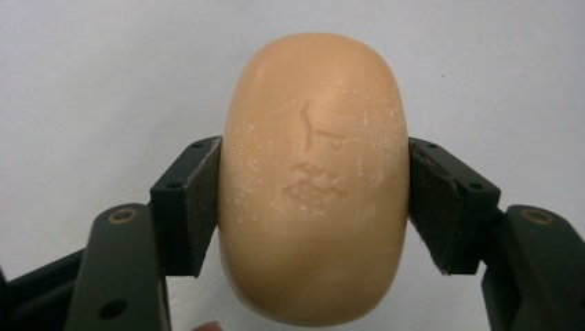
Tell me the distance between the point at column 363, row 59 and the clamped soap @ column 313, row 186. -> 0.047m.
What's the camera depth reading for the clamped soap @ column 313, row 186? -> 0.080m.
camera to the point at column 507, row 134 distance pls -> 0.171m.
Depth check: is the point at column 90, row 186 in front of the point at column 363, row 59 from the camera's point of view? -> Nope.
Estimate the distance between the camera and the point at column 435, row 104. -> 0.172m.
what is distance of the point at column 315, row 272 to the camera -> 0.080m.
